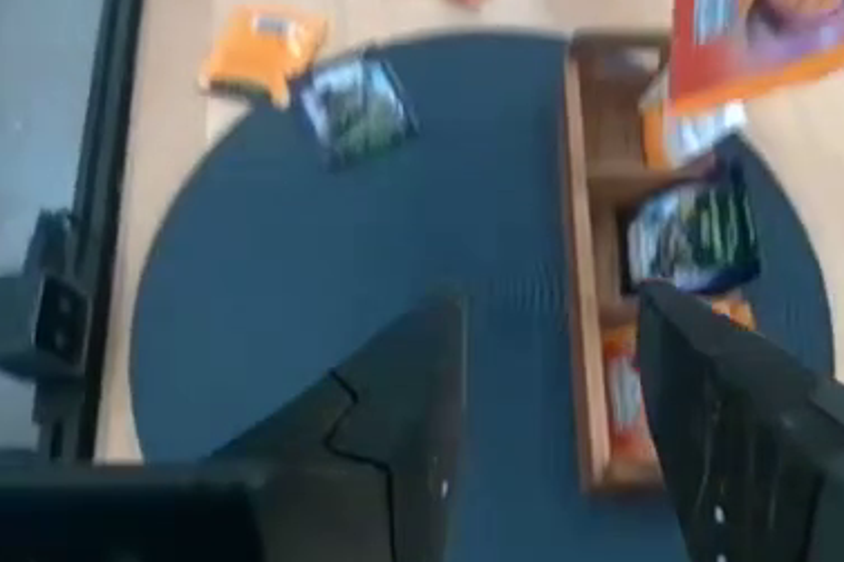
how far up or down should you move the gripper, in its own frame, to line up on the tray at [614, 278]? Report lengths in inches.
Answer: down 5.0 in
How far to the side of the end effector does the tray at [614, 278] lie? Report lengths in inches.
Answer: right 2.2 in
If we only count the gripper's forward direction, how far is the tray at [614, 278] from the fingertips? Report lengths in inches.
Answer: 10.5 in
